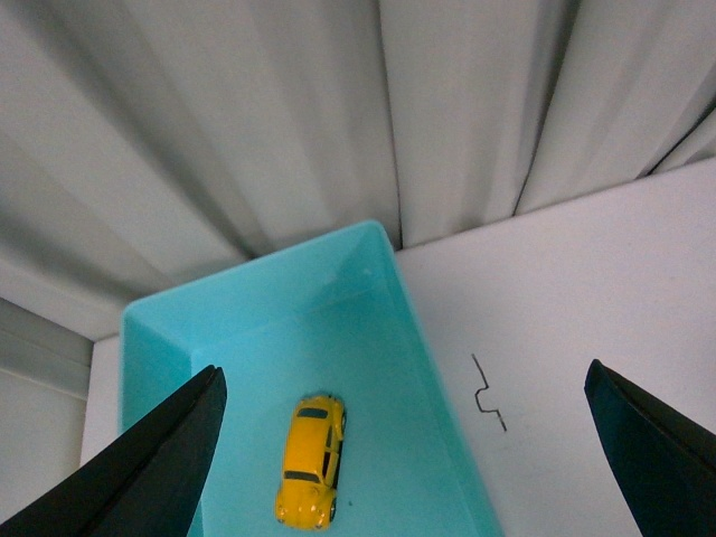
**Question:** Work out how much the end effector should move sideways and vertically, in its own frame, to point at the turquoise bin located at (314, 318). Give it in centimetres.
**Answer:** Shift 5.2 cm left and 19.7 cm down.

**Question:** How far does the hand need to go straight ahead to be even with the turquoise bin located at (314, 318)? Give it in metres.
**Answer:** I'd say 0.296 m.

